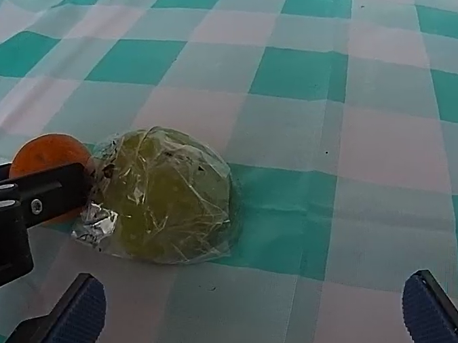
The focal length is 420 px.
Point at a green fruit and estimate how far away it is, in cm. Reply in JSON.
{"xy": [167, 190], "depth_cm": 15.4}
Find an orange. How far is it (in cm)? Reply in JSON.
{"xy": [50, 150], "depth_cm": 16.7}
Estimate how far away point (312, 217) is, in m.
0.180
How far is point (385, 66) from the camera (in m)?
0.264
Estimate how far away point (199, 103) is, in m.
0.240
